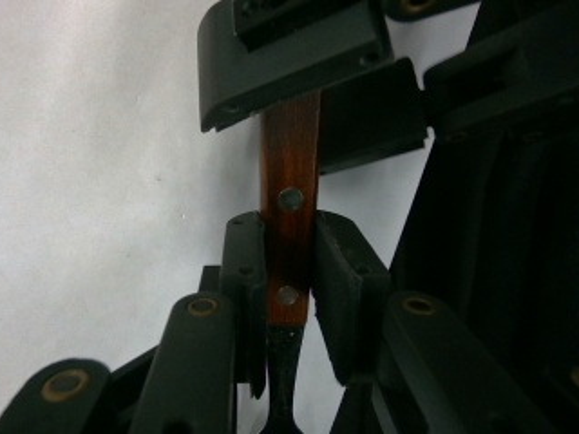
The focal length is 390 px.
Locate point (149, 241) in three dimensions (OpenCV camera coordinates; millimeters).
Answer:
(-45, 8, 121)

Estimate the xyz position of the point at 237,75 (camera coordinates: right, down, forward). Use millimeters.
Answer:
(-10, -27, 73)

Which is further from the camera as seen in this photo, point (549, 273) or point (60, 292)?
point (549, 273)

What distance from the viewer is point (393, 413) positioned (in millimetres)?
64

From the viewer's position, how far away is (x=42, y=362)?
0.114 m

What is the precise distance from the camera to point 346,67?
7.2 centimetres

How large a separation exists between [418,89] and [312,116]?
0.132 feet

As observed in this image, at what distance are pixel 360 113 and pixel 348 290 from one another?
58 mm

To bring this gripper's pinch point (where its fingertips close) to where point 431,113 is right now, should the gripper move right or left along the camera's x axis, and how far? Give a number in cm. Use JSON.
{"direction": "right", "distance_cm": 3.9}

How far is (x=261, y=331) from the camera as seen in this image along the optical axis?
0.070 meters

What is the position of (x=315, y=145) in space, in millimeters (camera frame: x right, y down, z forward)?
(5, -15, 83)

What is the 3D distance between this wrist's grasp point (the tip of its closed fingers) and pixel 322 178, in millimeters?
34

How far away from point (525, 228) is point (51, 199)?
21.8 centimetres

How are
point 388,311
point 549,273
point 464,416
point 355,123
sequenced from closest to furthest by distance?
point 464,416 < point 388,311 < point 355,123 < point 549,273

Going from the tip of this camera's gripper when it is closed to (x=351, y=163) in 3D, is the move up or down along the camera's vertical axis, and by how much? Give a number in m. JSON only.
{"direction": "up", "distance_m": 0.023}

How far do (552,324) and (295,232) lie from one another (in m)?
0.178

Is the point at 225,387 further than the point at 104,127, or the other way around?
the point at 104,127

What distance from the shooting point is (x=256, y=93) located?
7.4 centimetres

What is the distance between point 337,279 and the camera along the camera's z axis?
0.076 metres

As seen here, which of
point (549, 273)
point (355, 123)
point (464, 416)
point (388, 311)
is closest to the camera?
point (464, 416)

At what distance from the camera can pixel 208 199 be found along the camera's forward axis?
0.126 m

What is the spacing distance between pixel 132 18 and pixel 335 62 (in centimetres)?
7.8

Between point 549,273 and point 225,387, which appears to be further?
point 549,273

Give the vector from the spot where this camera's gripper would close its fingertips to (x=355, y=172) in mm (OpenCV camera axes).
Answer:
(24, -23, 27)

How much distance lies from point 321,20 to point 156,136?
68mm

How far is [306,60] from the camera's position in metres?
0.071

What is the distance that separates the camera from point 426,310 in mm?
69
